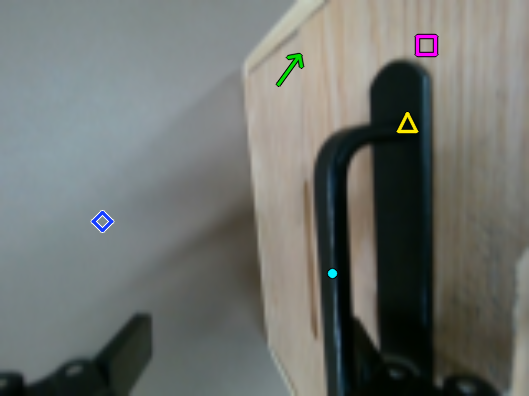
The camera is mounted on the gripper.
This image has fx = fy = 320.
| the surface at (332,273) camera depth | 10.5 centimeters |
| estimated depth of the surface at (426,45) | 9.8 centimeters |
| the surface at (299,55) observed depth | 18.0 centimeters |
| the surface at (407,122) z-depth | 10.7 centimeters |
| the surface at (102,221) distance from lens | 31.5 centimeters |
